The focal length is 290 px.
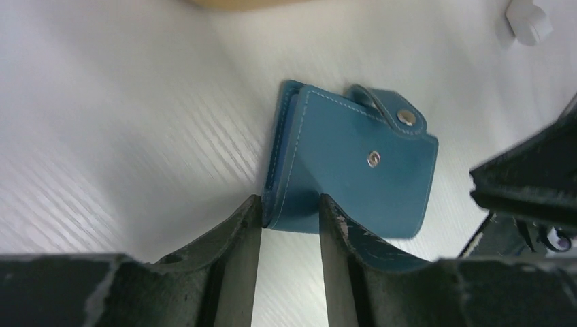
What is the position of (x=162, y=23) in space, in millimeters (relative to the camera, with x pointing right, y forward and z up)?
(-55, 124, 60)

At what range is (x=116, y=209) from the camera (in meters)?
0.121

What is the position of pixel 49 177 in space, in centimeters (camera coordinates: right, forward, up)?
(-9.2, 10.9, -0.5)

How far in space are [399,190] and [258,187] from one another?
8.6 centimetres

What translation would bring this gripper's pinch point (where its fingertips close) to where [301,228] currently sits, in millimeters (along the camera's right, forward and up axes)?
(6, 3, -14)

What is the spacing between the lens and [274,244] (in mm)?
159

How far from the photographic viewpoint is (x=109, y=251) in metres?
0.121

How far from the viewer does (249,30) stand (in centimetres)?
14.3

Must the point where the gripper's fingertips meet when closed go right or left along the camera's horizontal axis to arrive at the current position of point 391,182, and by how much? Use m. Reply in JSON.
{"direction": "right", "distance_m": 0.060}

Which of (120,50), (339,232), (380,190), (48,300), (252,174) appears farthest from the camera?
(380,190)

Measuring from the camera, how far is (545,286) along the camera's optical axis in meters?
0.031

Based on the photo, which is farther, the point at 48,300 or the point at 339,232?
the point at 339,232

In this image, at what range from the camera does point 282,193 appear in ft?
0.472

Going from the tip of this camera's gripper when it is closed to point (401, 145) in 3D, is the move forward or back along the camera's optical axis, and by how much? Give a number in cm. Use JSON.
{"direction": "forward", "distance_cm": 2.6}

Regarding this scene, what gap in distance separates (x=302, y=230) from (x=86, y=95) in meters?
0.112

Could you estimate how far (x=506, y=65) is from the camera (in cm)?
26.1

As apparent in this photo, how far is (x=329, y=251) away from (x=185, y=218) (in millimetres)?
74

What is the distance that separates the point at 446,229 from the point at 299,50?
18.3cm

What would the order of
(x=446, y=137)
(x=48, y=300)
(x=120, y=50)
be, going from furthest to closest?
(x=446, y=137) > (x=120, y=50) > (x=48, y=300)

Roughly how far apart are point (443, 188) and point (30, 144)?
0.815ft

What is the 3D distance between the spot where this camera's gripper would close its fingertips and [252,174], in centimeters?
2.3

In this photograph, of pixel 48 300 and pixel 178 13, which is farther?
pixel 178 13

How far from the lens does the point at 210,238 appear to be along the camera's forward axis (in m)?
0.091

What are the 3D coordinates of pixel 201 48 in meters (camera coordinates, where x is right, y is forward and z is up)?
(-0.041, 0.132, 0.052)

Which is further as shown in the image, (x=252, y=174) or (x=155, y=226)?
(x=252, y=174)

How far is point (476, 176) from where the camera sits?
0.145 metres
